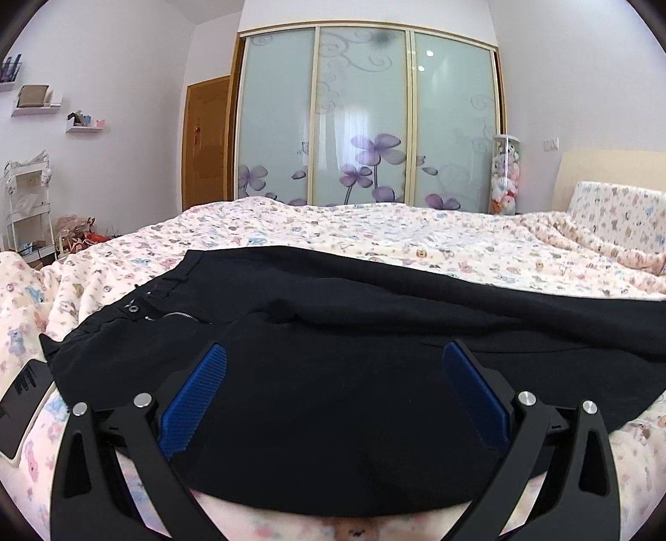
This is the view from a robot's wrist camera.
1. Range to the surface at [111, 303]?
31.3cm.
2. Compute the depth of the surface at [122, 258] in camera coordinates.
44.4cm.
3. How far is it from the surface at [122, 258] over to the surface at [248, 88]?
230.2cm.
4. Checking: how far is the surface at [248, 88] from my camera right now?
197.5cm.
